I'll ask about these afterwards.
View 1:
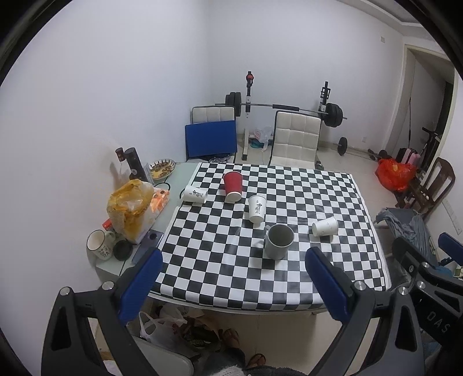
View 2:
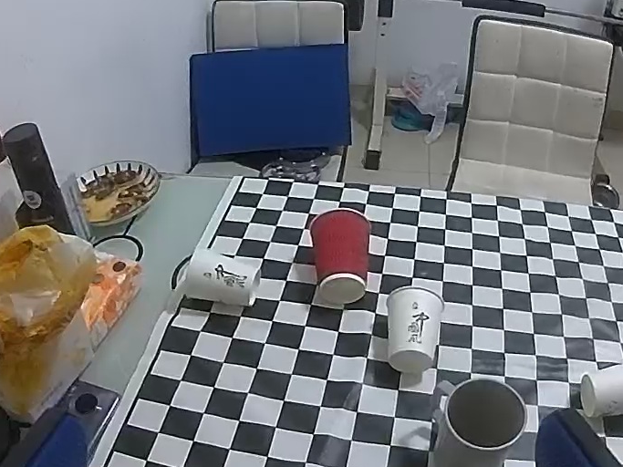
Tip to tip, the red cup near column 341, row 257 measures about 13.9cm.
